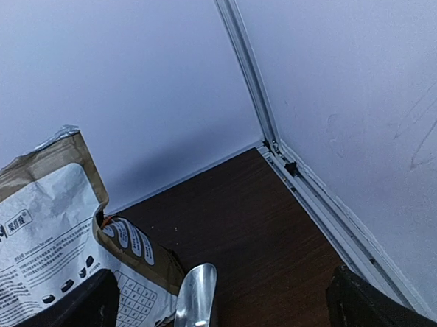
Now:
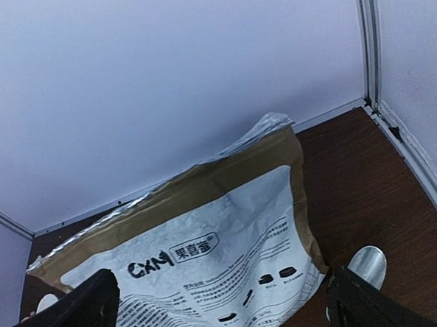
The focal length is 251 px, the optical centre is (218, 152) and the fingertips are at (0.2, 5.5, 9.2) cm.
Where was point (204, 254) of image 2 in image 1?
[21, 227]
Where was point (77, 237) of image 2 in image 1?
out of view
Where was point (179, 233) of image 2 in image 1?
[9, 210]
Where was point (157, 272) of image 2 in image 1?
out of view
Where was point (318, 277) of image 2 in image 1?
[162, 294]
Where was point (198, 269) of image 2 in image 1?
[19, 242]
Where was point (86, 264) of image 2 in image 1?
out of view
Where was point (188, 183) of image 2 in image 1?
[13, 171]
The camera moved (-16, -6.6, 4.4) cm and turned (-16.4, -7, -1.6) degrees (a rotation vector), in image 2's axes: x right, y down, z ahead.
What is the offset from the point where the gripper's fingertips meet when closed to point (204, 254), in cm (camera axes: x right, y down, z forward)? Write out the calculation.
Same point in image 1: (21, 227)
Lens distortion: too large to triangulate
Depth by eye ≈ 17.7 cm
Right of the camera ≈ -1.1 cm
Down from the camera ≈ 7.7 cm
From the fingertips = (right, down, depth) - fingertips = (-1.1, 7.7, 17.7) - (0.2, 5.5, 9.2) = (-1.3, 2.2, 8.5) cm
Between the fingers? no
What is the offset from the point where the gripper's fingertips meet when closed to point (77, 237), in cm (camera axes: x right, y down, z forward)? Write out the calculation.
Same point in image 1: out of view, so can't triangulate
Depth by eye ≈ 16.6 cm
Right of the camera ≈ -11.0 cm
Down from the camera ≈ 6.6 cm
From the fingertips = (right, down, depth) - fingertips = (-11.0, 6.6, 16.6) - (0.2, 5.5, 9.2) = (-11.2, 1.1, 7.4) cm
Between the fingers? no
